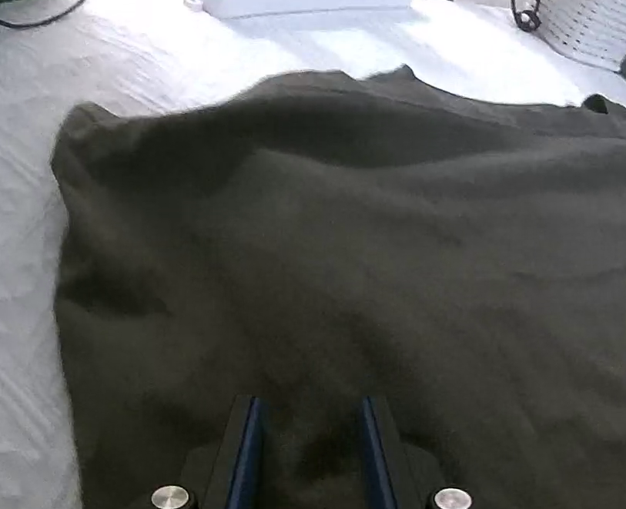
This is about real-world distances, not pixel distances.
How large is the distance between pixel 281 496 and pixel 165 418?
0.037 meters

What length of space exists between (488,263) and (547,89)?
0.235 metres

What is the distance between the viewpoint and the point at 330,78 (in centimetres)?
20.4

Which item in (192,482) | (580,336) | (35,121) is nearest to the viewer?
(192,482)

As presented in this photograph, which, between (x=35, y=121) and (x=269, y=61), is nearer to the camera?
(x=35, y=121)

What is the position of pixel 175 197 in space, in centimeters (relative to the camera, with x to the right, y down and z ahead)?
(-4.9, -2.1, 16.2)

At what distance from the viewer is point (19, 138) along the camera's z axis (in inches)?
7.11

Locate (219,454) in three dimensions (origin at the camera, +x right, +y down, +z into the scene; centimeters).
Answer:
(-1.9, 4.0, 8.8)

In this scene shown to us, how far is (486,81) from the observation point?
30.8 centimetres

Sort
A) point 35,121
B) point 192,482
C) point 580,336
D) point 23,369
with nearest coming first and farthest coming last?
point 192,482
point 23,369
point 580,336
point 35,121

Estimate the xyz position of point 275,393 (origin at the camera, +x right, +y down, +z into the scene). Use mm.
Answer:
(-10, 38, 126)

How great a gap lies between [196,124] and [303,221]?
5.7cm

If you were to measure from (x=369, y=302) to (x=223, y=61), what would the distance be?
17.5 cm

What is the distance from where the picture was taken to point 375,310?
147 mm

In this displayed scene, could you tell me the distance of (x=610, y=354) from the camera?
6.32 inches

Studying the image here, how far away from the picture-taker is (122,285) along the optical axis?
0.449 feet

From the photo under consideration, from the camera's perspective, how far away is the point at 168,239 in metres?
0.151

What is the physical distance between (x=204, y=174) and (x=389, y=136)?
0.085 meters

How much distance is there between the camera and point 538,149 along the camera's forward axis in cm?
24.4

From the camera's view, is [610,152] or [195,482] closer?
[195,482]

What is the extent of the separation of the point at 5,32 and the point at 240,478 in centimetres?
31.5

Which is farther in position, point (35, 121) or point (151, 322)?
point (35, 121)

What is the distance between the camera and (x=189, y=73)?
0.236m
